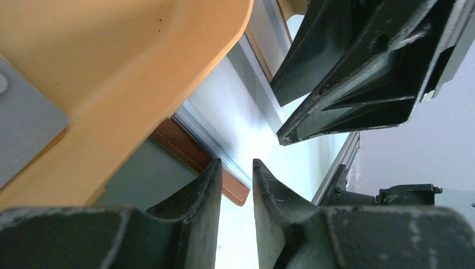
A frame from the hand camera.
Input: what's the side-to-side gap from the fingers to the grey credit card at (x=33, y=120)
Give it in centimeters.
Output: Left: 5.8 centimeters
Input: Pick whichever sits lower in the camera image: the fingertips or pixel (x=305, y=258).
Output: Pixel (x=305, y=258)
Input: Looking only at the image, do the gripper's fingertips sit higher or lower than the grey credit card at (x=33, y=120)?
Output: Lower
